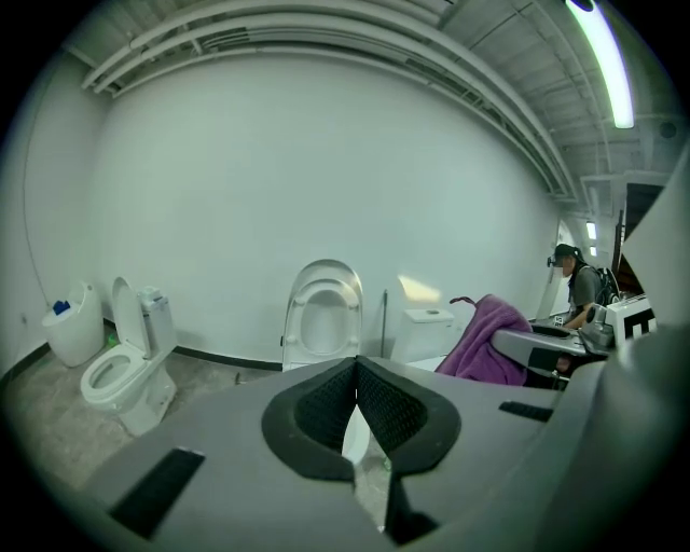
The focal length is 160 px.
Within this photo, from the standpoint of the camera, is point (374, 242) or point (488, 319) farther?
point (374, 242)

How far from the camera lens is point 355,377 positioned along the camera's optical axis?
0.098m

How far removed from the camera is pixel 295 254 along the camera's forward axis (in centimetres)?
103.8

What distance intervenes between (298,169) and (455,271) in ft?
4.859

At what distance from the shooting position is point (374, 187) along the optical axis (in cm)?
104.4

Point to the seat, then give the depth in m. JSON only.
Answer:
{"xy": [325, 290], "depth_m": 0.753}

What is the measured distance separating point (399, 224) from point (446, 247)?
0.486m

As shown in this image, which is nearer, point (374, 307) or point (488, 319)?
point (488, 319)

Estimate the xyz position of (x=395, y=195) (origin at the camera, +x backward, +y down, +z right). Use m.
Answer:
(-1.083, -0.572, 0.311)

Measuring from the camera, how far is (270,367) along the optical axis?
1.170m

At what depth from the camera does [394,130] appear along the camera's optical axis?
972 mm

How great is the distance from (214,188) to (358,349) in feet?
4.529

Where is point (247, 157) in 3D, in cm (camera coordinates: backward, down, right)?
(-83.2, -77.6, -68.6)

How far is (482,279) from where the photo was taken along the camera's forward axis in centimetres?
141.8

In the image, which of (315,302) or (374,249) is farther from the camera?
(374,249)

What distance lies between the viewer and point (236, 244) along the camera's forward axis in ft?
3.093

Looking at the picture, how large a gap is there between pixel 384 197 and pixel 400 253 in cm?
42.2

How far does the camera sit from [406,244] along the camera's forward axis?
1.176 m
